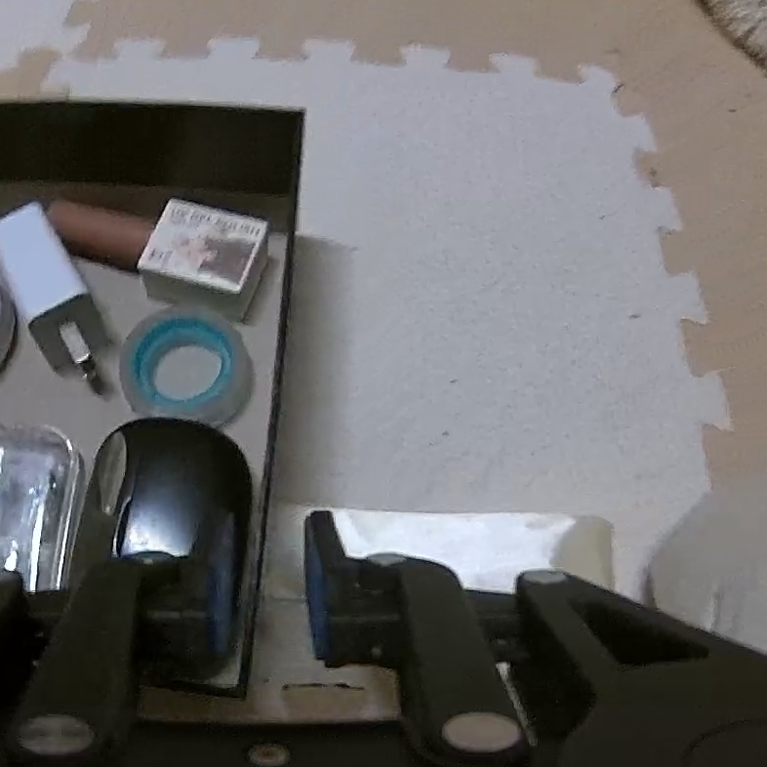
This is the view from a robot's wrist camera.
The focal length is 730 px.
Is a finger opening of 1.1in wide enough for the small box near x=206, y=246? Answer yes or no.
no
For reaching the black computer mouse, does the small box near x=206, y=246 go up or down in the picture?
down
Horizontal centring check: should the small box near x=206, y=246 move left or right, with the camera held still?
right
